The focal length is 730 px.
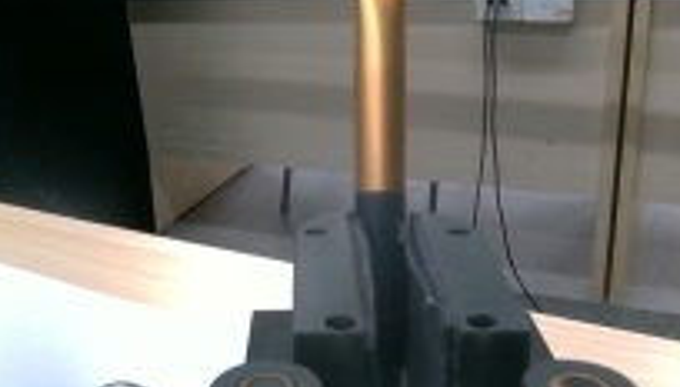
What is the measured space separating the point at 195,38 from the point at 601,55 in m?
0.892

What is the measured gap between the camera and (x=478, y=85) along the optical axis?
1.430 m

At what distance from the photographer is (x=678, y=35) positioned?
124.4 cm

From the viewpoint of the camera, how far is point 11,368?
0.368 m

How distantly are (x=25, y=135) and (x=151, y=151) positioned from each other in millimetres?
391

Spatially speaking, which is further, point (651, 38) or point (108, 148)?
point (108, 148)

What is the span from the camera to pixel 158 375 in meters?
0.356

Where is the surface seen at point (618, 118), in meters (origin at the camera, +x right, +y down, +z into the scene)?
(0.505, -0.135, 1.339)

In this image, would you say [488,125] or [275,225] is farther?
[275,225]

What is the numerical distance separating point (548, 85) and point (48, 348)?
1.162m

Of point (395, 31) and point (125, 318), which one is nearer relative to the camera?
point (395, 31)

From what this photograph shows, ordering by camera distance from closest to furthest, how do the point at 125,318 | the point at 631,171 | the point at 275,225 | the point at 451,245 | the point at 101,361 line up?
the point at 451,245 → the point at 101,361 → the point at 125,318 → the point at 631,171 → the point at 275,225

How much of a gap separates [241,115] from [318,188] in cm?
47.6

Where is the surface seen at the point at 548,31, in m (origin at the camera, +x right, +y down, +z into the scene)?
(0.373, -0.289, 1.328)

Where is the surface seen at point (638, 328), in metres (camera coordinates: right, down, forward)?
(0.578, 0.263, 1.409)

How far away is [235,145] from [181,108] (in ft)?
0.545

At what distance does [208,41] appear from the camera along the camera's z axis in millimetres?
1678

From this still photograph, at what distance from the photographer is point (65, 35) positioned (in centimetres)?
137.6

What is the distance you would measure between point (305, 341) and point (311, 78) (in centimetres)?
154.1

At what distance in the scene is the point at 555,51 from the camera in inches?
52.66

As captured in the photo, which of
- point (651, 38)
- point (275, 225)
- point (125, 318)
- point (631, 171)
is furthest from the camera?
point (275, 225)

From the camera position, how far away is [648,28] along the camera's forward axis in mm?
1258

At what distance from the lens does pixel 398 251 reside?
0.353 ft
